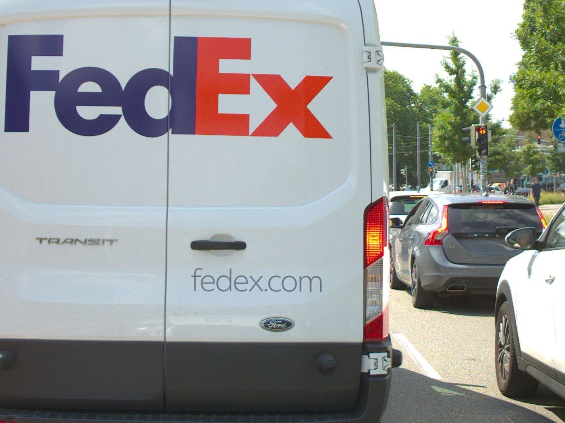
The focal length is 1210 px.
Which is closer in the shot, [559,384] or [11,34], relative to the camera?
[11,34]

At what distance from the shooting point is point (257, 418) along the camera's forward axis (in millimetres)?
5094

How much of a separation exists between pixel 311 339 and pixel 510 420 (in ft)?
11.2

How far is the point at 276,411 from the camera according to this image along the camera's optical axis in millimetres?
5127

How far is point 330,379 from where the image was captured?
5.11 m

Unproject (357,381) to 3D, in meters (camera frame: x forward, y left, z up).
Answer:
(5.10, -0.32, -0.71)

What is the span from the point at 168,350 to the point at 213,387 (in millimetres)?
242

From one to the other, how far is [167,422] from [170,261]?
670 millimetres

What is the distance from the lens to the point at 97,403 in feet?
16.7

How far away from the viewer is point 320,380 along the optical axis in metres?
5.08

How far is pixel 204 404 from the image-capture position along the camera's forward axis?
5.10 m

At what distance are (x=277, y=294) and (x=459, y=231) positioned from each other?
9711 millimetres

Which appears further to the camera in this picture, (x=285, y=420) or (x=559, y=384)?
(x=559, y=384)

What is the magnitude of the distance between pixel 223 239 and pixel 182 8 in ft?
3.32

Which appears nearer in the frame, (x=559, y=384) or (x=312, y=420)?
(x=312, y=420)

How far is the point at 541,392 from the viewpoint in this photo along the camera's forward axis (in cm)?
865

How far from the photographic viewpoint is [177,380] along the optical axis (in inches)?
200

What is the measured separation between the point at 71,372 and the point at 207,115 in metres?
1.25

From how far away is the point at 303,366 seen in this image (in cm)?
510

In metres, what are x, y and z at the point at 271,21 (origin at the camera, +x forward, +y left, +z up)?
(5.20, 0.05, 0.81)

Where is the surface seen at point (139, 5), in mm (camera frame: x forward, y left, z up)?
(5245, 621, 892)
